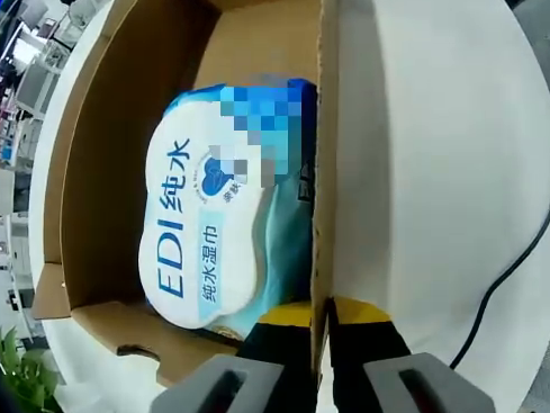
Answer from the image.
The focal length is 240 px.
closer to camera: the spot at (167, 44) or the spot at (503, 176)?
The spot at (503, 176).
Determine whether the spot at (498, 227) is positioned farther from the camera than the spot at (403, 64). Yes or no?
No.
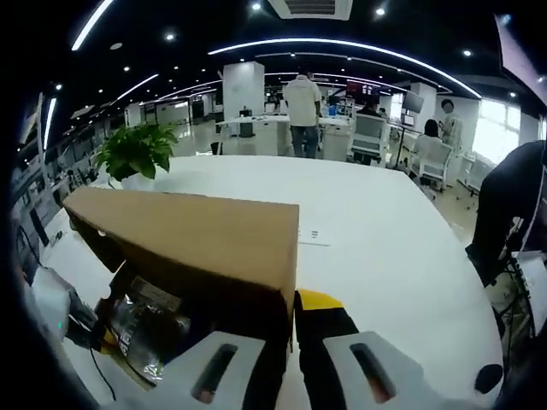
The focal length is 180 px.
closer to camera: the spot at (256, 71) or the white table at pixel (385, 248)?
The white table at pixel (385, 248).
Determine whether the spot at (416, 169) is positioned farther from the camera than the spot at (415, 89). Yes or no?
No.
